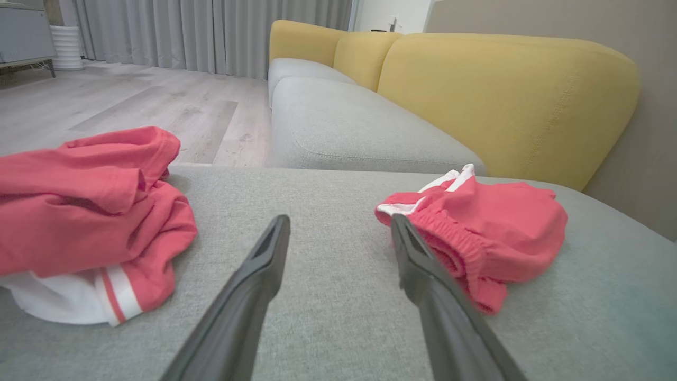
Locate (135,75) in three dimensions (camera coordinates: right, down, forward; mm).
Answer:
(-1894, -1183, 2331)

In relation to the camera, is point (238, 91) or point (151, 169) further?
point (238, 91)

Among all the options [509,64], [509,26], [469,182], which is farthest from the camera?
[509,26]

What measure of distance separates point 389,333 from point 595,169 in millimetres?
916

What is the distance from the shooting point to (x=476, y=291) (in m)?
0.187

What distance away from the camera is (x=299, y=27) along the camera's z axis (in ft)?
7.708

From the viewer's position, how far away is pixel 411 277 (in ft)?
0.262

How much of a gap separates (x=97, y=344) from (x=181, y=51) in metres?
3.633

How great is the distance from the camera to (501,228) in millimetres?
232

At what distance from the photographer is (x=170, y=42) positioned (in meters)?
2.769

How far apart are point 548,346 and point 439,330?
0.633ft

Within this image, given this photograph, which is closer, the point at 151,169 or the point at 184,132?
the point at 151,169

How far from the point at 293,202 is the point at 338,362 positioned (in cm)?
17.6

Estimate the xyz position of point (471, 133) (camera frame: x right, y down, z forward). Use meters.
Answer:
(0.426, -0.222, 0.821)

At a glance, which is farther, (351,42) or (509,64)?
(351,42)

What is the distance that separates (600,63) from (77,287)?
941mm

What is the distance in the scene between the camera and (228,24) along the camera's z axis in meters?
2.826

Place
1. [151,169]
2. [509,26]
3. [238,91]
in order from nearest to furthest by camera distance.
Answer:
[151,169] < [509,26] < [238,91]

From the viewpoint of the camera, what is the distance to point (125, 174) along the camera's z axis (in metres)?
0.171

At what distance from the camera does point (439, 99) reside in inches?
38.69

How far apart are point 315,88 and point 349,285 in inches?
39.84

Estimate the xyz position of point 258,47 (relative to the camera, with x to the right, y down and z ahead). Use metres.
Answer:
(-0.944, -1.835, 3.022)

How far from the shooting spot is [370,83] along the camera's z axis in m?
1.603
